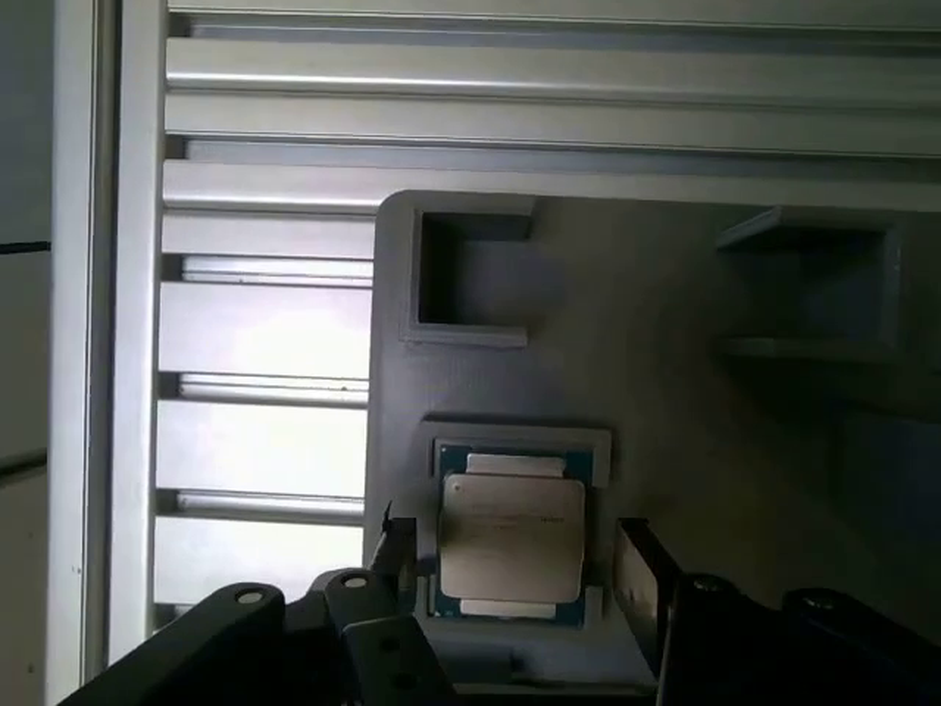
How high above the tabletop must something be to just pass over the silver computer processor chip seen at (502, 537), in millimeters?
around 22 millimeters
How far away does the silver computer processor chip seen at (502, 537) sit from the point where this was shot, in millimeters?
around 171 millimeters
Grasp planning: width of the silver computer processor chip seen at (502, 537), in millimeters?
around 42 millimeters
